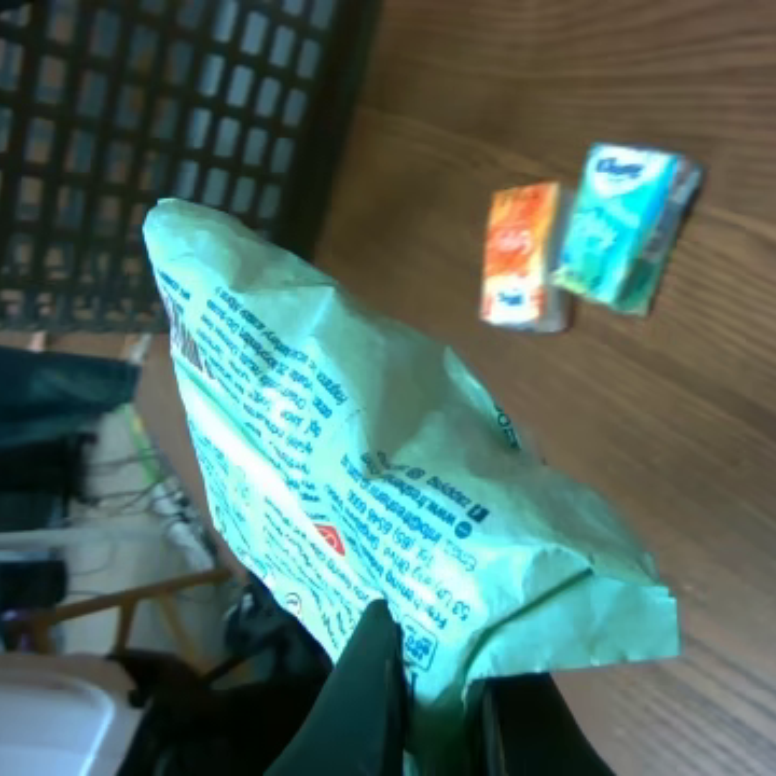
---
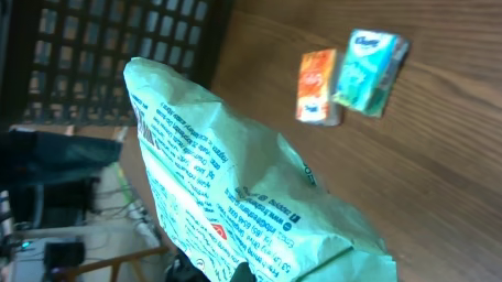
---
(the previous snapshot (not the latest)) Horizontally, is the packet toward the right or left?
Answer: right
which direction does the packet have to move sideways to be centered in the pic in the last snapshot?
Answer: left
